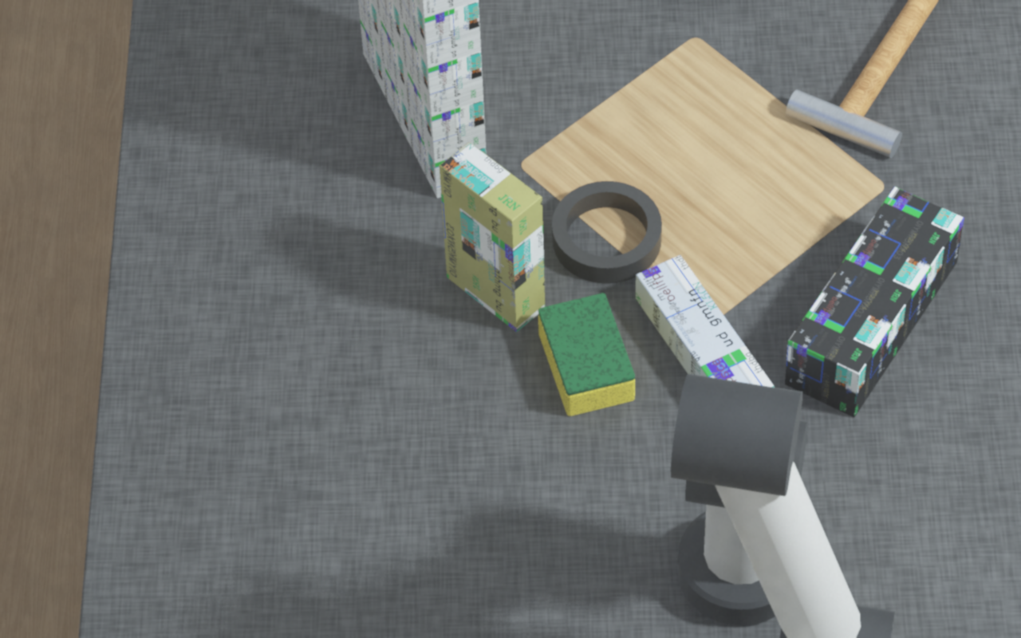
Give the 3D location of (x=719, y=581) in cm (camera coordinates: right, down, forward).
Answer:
(17.8, 22.4, 266.8)

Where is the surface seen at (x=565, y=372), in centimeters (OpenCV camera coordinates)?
(5.0, 4.7, 279.4)

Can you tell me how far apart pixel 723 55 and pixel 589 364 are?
1.374ft

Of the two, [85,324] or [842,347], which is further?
[85,324]

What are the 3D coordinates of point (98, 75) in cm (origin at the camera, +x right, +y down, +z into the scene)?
(-53.8, -31.8, 408.2)

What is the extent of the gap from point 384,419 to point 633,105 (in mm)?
429

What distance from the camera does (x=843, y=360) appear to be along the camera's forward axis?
9.044 ft

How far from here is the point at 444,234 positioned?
2.852 metres

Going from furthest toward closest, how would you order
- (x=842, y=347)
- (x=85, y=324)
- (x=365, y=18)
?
(x=85, y=324)
(x=365, y=18)
(x=842, y=347)

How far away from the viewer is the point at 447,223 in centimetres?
283.3

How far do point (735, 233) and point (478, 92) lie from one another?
28.0cm

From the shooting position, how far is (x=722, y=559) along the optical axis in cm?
264.3

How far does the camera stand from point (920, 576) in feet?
8.878

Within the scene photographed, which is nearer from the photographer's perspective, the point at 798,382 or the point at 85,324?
the point at 798,382

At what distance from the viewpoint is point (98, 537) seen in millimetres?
2751

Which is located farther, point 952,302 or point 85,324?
point 85,324

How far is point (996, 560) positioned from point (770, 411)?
0.446 m

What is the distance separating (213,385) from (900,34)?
755 mm

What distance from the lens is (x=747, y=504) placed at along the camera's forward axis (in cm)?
240.4

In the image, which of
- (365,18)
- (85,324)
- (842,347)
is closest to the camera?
(842,347)

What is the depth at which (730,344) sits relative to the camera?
2.807 meters

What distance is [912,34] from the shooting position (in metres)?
3.042

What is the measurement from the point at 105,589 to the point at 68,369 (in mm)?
1119
